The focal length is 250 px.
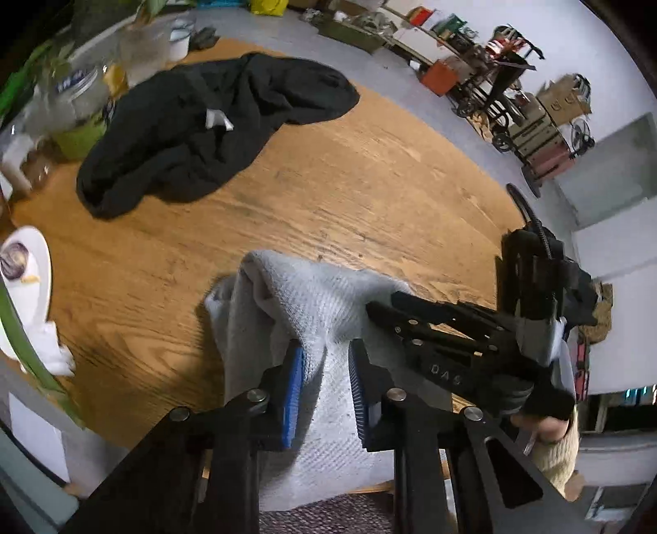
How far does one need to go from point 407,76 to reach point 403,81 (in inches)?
6.67

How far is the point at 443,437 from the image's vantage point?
2.36 inches

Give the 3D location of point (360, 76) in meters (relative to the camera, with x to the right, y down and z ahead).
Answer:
(0.216, -1.278, 1.181)

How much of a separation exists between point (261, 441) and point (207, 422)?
0.058 feet

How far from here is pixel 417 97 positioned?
131.9 cm

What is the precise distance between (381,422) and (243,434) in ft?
0.142

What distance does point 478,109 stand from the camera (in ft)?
4.777

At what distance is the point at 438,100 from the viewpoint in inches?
55.49

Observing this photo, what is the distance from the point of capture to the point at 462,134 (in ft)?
4.474

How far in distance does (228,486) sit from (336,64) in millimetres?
1801

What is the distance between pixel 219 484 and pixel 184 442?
0.019m

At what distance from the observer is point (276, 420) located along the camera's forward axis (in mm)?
70

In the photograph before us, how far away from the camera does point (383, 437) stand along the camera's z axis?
6.6 cm

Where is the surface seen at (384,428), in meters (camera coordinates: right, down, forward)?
(0.019, 0.047, 0.069)

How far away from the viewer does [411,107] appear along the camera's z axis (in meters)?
1.243

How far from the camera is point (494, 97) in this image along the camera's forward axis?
49.79 inches

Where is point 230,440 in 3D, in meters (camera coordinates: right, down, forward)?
(-0.027, 0.045, 0.056)
